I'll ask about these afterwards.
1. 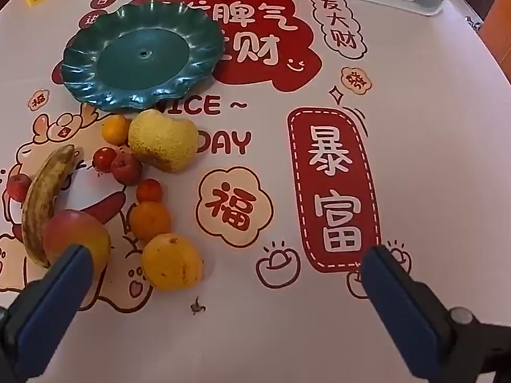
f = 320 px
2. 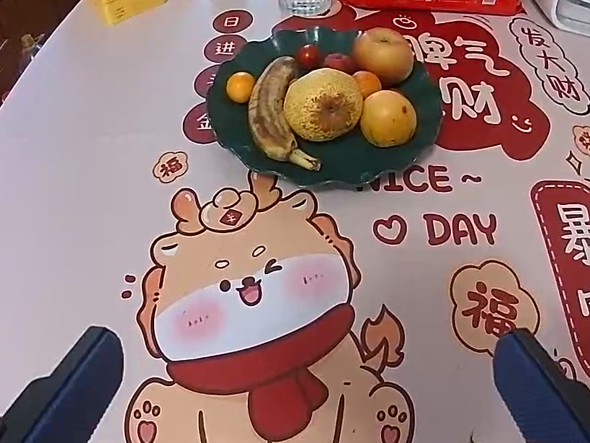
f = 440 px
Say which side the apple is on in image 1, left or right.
left
